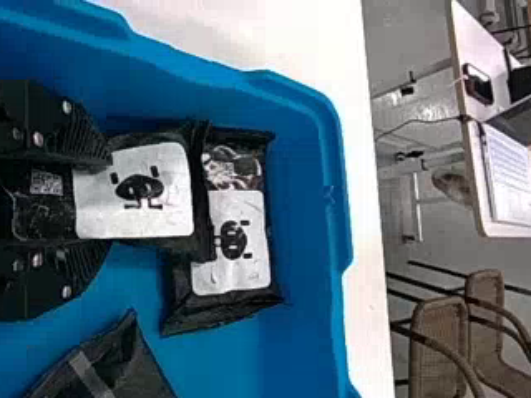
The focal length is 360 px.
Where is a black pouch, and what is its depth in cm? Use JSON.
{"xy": [223, 289], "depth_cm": 23.1}
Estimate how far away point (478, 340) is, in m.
1.44
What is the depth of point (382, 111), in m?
2.04
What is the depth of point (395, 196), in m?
2.00
